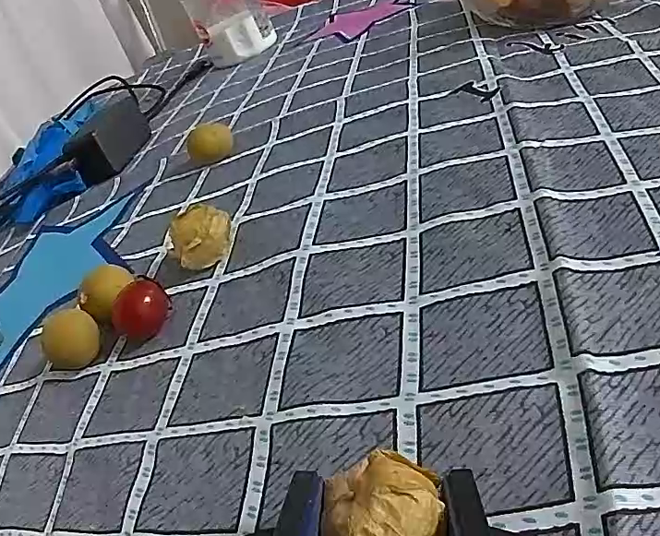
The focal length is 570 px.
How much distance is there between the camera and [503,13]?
13.13 inches

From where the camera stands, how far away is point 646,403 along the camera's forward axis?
0.12 m

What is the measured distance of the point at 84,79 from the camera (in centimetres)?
140.6

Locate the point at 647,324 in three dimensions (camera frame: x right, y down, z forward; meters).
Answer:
(0.086, 0.014, 0.138)

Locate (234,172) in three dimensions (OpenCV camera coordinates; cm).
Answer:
(-5.4, -5.4, 31.4)

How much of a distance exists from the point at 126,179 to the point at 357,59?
184 mm

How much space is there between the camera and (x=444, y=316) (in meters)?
0.17

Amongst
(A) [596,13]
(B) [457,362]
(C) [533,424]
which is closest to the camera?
(C) [533,424]

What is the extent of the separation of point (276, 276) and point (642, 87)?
191 millimetres

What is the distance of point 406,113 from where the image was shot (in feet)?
0.94

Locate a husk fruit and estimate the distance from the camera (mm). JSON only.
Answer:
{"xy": [382, 530], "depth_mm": 95}

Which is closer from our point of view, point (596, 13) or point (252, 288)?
point (252, 288)

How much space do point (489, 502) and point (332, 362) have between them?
0.07m

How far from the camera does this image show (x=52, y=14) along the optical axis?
4.195 ft

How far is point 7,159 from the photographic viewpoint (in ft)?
3.23

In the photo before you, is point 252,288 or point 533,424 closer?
point 533,424

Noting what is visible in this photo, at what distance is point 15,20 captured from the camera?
1.16 meters

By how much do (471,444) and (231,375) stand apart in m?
0.09
